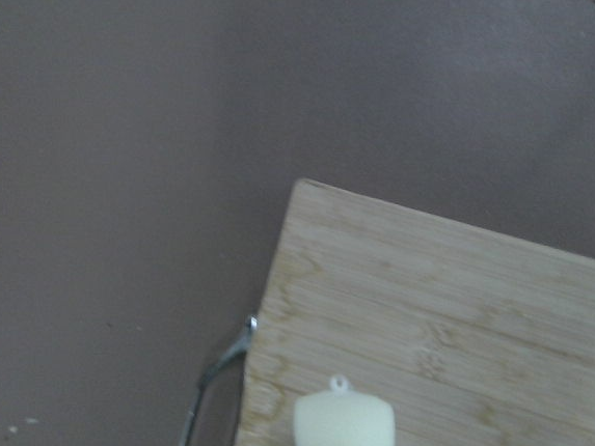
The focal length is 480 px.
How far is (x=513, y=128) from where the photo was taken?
0.707ft

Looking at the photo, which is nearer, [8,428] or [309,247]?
[309,247]

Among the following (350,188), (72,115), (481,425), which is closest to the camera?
(481,425)

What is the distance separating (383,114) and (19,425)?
23.3 centimetres

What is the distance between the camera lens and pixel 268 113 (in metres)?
0.232

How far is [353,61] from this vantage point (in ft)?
0.747

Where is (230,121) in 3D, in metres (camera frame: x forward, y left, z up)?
(0.234, 0.033, 0.049)

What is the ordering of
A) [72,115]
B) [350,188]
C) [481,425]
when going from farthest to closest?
[72,115]
[350,188]
[481,425]

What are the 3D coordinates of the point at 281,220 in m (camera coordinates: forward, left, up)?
(0.226, 0.007, 0.001)

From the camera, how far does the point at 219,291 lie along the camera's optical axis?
0.227 metres

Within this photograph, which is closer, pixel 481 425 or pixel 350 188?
pixel 481 425

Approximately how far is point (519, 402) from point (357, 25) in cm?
18.1

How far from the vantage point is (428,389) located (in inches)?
7.74

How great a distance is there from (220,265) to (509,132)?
146mm

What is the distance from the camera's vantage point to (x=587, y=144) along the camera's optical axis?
210 millimetres

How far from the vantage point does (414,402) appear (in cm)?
19.7

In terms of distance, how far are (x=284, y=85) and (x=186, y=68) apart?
1.97 inches

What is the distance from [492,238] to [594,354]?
0.198ft

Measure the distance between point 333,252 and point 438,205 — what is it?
0.054 m

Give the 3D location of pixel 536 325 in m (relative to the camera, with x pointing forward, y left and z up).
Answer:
(0.194, -0.097, -0.042)

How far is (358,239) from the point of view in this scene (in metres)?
0.205

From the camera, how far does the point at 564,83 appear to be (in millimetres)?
214

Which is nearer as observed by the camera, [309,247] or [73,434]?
[309,247]
